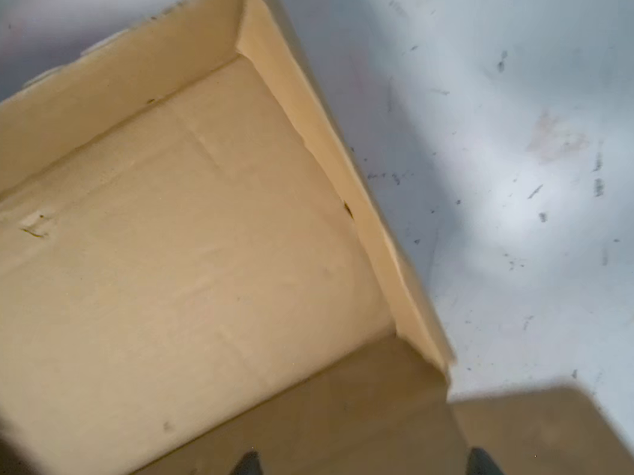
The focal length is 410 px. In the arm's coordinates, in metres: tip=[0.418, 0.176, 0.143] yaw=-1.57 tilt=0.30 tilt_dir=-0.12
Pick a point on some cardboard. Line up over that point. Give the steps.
Cardboard: at (170, 309)
Going straight down, the gripper lands at: (346, 297)
Offset right in the image ≈ -0.092 m
Offset up in the image ≈ -0.005 m
Image right, in the arm's axes = (cos(yaw), sin(yaw)) = (cos(-1.57), sin(-1.57)) = (0.001, -1.000)
Image up, in the arm's axes = (-sin(yaw), cos(yaw)) = (1.000, 0.001)
Move = offset right · image right + offset up · image up = -0.092 · (0.001, -1.000) + (-0.005) · (1.000, 0.001) = (-0.005, 0.092) m
Goal = tip + move = (0.418, 0.176) + (-0.005, 0.092) = (0.413, 0.268) m
Distance to move = √((-0.005)² + 0.092²) = 0.092 m
Lined up before the move (within 0.02 m)? 0.092 ≥ 0.02, so no
